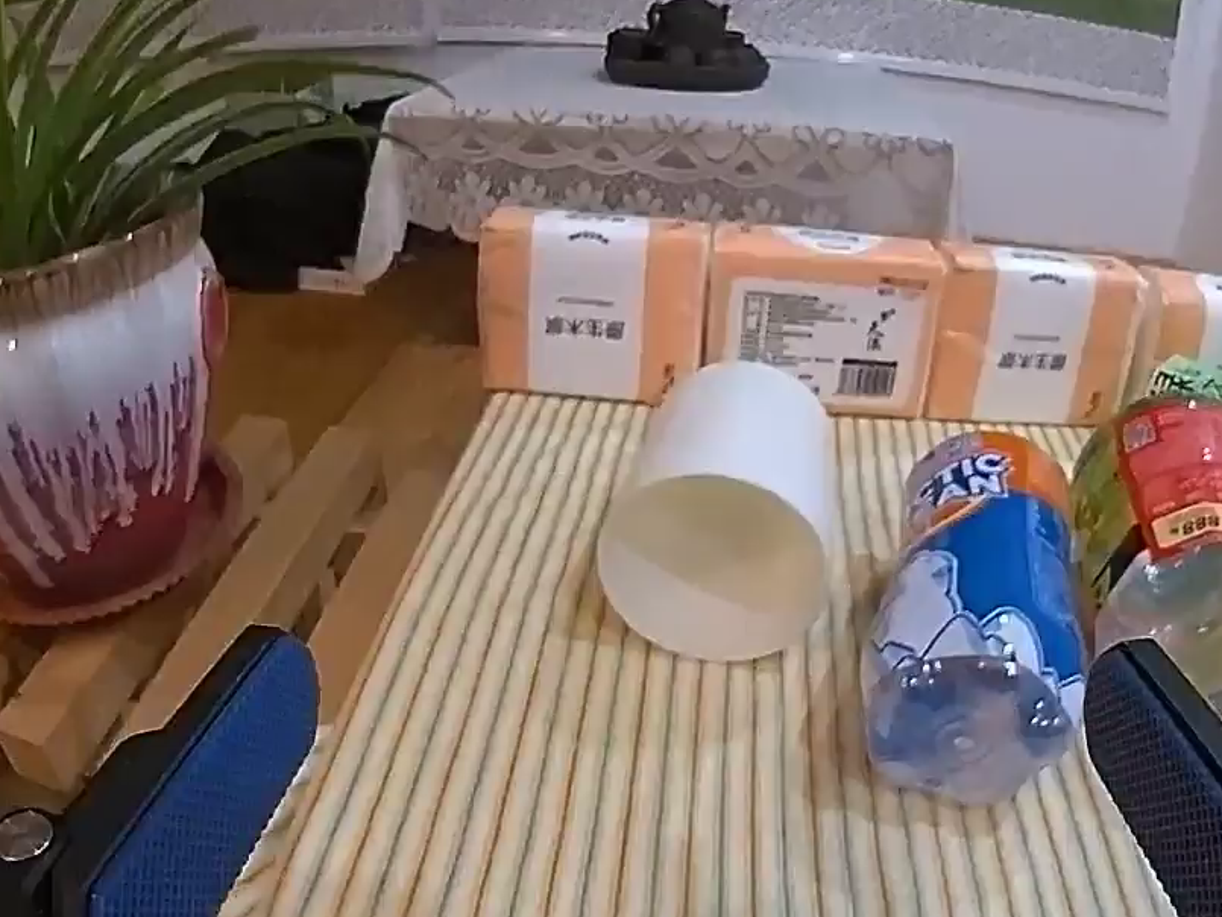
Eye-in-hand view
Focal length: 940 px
Query: Longest visible extent of the white paper cup at (718, 527)? Answer in a sentence.
Result: End to end, the white paper cup at (718, 527) spans about 10.9 cm.
Query: how wide the white paper cup at (718, 527) is? Answer in a sentence.
Result: The real-world width of the white paper cup at (718, 527) is close to 6.8 cm.
Query: Estimate the distance that separates the white paper cup at (718, 527) and the potted plant at (11, 219). Answer in a sentence.
Result: The potted plant at (11, 219) lies at a distance from the white paper cup at (718, 527) of about 27.3 cm.
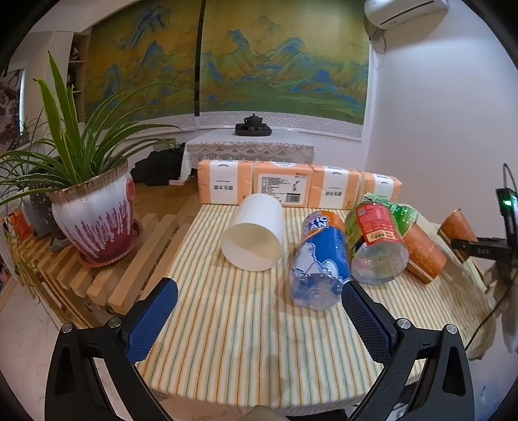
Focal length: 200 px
Query: Estimate the distance that separates the potted plant at (90, 187) and the white paper cup at (252, 237). Answer in a sentence.
Result: The white paper cup at (252, 237) lies at a distance from the potted plant at (90, 187) of about 22.9 cm.
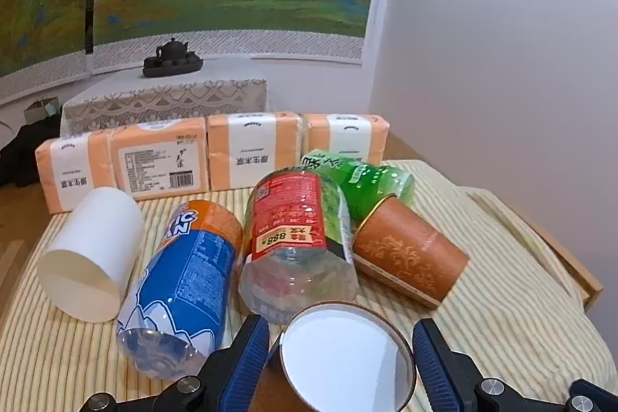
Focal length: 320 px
Query: Estimate the distance that separates the white paper cup at (84, 270) and the orange paper cup at (398, 249). Answer in a sentence.
Result: The orange paper cup at (398, 249) lies at a distance from the white paper cup at (84, 270) of about 23.5 cm.
